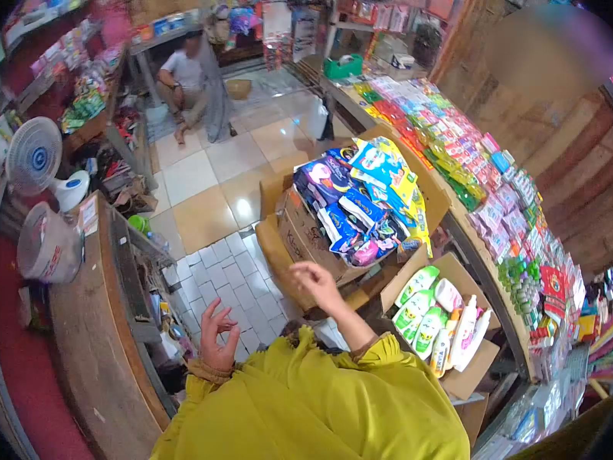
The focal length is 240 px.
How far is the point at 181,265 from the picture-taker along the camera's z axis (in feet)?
4.366

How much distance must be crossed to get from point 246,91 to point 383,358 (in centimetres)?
217.8

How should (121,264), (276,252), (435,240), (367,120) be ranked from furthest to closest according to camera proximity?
(435,240)
(276,252)
(367,120)
(121,264)

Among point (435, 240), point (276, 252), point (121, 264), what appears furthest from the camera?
point (435, 240)

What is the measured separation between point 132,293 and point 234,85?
1.832 meters

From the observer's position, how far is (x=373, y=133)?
0.825 metres

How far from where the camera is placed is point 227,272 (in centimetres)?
135.5

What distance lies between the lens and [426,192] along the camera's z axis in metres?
0.769

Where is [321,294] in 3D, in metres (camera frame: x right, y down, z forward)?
(0.029, 0.124, 0.441)

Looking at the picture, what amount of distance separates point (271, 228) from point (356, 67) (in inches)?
34.13

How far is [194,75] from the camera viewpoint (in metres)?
1.418

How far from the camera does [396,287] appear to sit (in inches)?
27.49

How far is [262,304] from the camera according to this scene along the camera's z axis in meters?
1.305

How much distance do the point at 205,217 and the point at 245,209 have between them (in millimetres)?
1088

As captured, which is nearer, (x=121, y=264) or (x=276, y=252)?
(x=121, y=264)

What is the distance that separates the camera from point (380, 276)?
0.820m

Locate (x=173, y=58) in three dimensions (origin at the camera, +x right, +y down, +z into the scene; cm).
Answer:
(-112.7, -148.1, 136.2)

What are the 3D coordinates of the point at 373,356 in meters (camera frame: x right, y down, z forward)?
(0.125, 0.233, 0.375)

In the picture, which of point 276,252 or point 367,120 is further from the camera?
point 276,252

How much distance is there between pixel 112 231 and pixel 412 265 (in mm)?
1068

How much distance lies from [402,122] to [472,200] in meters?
0.419

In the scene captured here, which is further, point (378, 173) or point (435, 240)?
point (435, 240)

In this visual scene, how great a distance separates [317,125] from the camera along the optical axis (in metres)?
1.170
